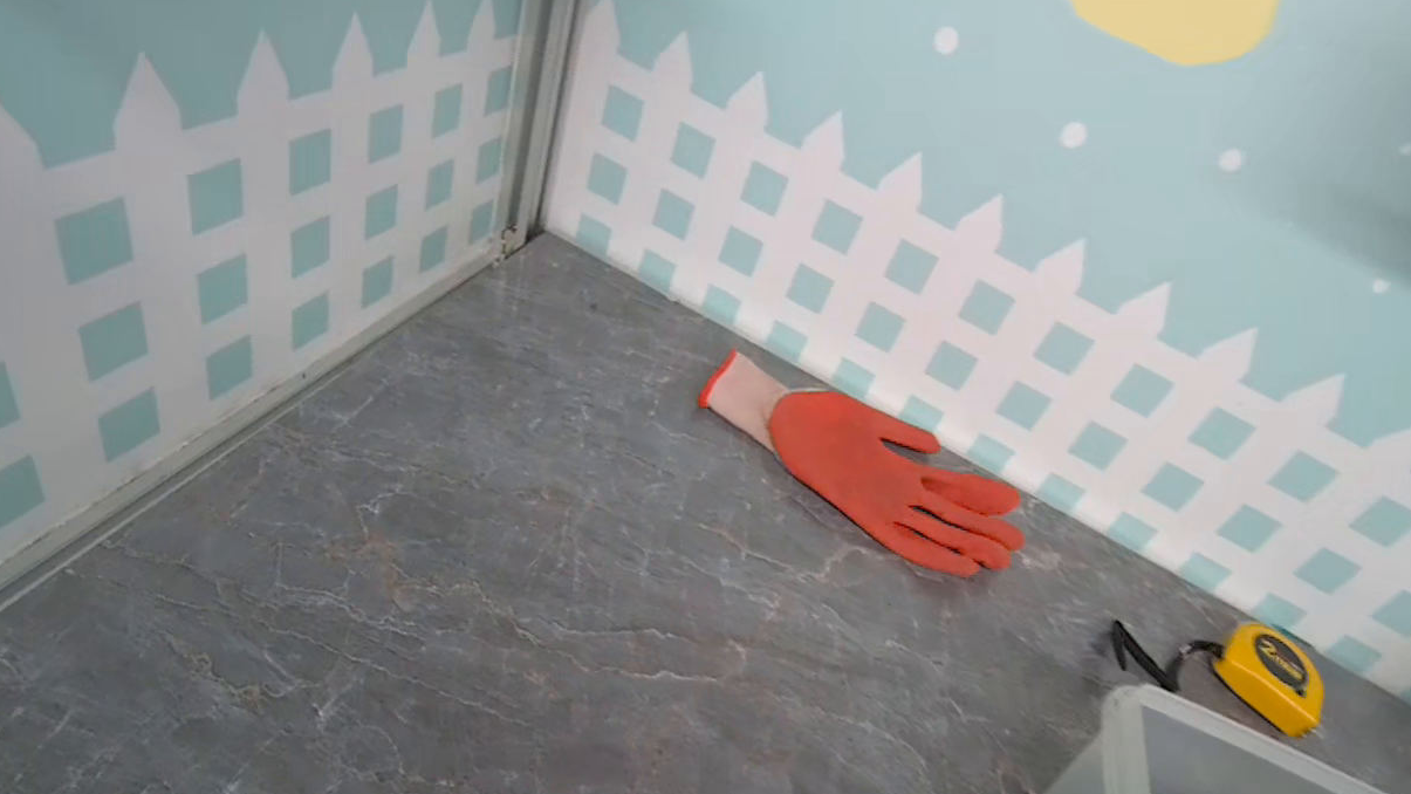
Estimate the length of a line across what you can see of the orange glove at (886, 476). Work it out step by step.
Actual size ≈ 21.8 cm
Edges: (720, 367), (1010, 557)
Size in the image = √((1010 - 720)² + (557 - 367)²) = 347 px
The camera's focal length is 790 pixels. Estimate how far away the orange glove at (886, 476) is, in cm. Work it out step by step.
Depth = focal length · actual size / size in the image = 790 · 21.8 / 347 = 49.6 cm
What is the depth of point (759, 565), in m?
0.44
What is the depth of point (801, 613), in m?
0.43
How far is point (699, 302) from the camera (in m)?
0.64
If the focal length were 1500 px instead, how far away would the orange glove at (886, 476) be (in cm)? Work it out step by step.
Depth = focal length · actual size / size in the image = 1500 · 21.8 / 347 = 94.2 cm
